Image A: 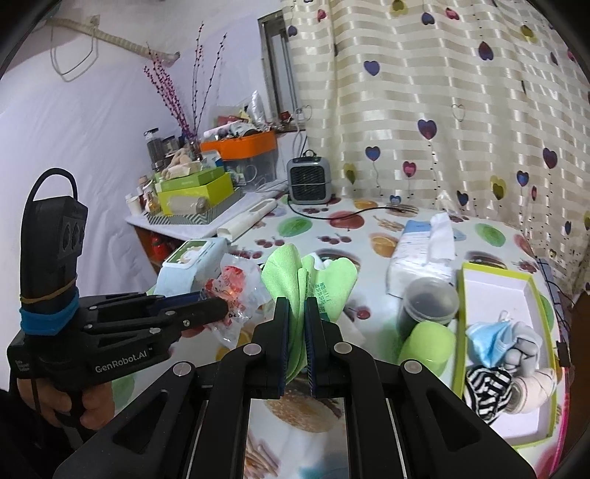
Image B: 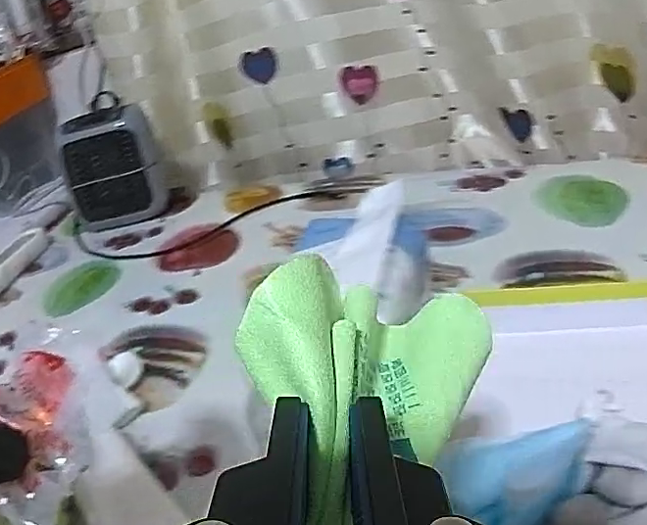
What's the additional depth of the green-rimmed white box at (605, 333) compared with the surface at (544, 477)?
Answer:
13.3 centimetres
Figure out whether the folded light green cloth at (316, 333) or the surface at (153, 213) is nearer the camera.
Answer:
the folded light green cloth at (316, 333)
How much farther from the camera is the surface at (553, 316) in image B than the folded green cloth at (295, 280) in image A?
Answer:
24.1 centimetres
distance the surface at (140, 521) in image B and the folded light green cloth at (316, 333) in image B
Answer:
21.3 centimetres
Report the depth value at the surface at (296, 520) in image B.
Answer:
8.2 centimetres
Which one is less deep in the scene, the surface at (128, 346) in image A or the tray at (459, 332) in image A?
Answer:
the surface at (128, 346) in image A
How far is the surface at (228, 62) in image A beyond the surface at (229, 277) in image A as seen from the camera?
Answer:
52.1 centimetres
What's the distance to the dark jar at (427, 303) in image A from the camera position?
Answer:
21.5 centimetres
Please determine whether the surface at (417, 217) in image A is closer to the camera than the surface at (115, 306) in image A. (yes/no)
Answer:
no
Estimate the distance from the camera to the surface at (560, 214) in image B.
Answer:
49.9 centimetres
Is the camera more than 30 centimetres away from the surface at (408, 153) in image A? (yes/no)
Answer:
yes
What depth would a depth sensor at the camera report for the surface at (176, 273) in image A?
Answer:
33.3 centimetres
